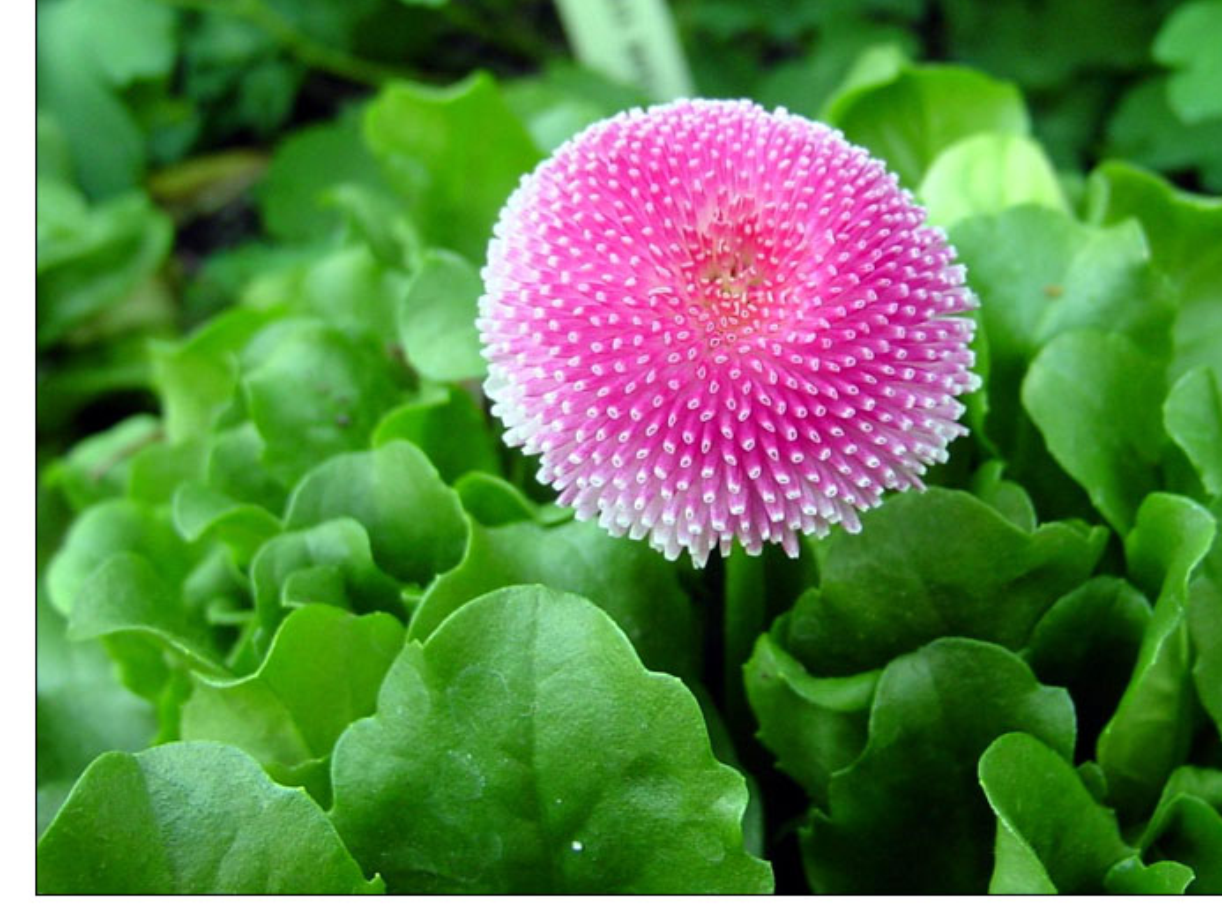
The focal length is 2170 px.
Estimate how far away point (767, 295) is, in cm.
16.7
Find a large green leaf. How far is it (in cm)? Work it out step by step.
Pixel: (538, 762)
Edge pixels: (351, 727), (743, 805)
Span in pixels = √((743 − 351)² + (805 − 727)²) = 400 px
Physical span ≈ 3.2 cm
Depth = focal length × physical span ÷ span in pixels = 2170 × 3.2 ÷ 400 = 17.4 cm
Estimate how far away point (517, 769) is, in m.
0.175
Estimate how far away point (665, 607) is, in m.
0.190
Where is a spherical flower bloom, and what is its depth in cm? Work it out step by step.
Pixel: (722, 327)
Edge pixels: (485, 267), (972, 387)
Span in pixels = √((972 − 485)² + (387 − 267)²) = 502 px
Physical span ≈ 3.9 cm
Depth = focal length × physical span ÷ span in pixels = 2170 × 3.9 ÷ 502 = 16.9 cm
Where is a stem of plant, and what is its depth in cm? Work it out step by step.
Pixel: (741, 625)
Edge pixels: (732, 729), (746, 554)
Span in pixels = √((746 − 732)² + (729 − 554)²) = 176 px
Physical span ≈ 1.5 cm
Depth = focal length × physical span ÷ span in pixels = 2170 × 1.5 ÷ 176 = 18.5 cm
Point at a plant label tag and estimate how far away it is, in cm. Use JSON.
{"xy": [618, 20], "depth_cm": 27.8}
